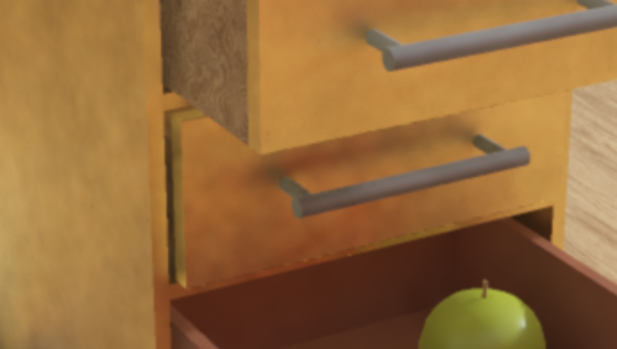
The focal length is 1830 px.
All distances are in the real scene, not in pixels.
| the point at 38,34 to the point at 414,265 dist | 27.7 cm. |
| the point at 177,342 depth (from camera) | 98.0 cm. |
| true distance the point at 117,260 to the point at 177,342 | 5.7 cm. |
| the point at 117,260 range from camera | 99.3 cm. |
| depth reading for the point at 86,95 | 98.5 cm. |
